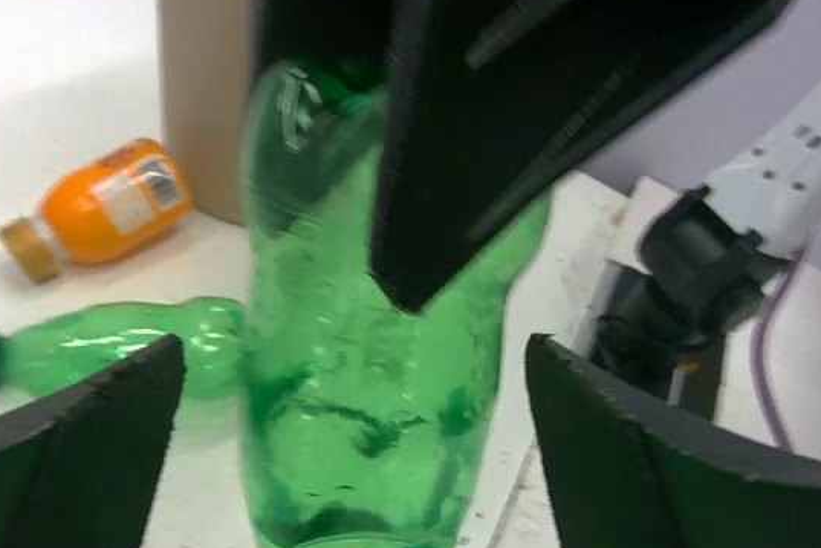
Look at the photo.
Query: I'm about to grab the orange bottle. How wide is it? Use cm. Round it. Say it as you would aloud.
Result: six centimetres
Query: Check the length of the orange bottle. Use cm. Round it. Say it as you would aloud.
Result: twelve centimetres
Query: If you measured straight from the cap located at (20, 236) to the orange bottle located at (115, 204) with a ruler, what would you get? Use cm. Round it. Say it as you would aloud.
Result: six centimetres
